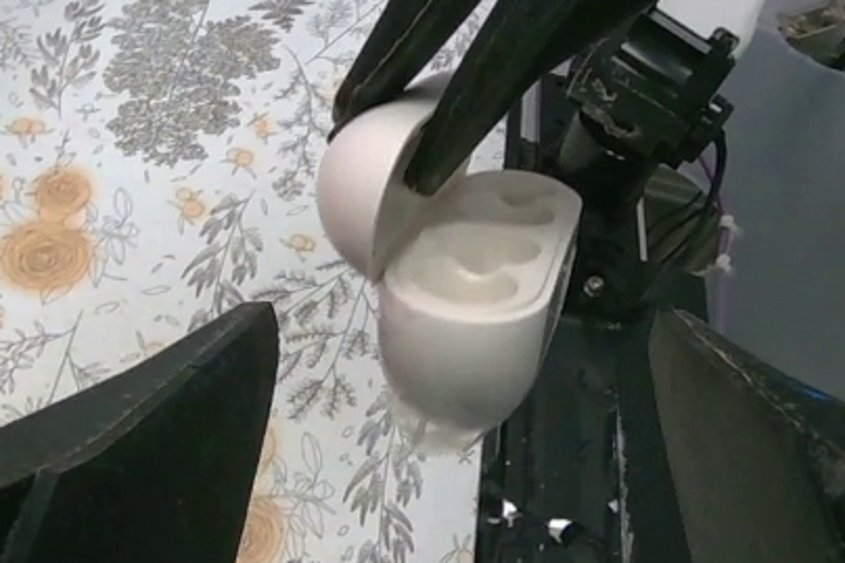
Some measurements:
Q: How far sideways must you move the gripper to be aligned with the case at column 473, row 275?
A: I'd say 2 millimetres to the right.
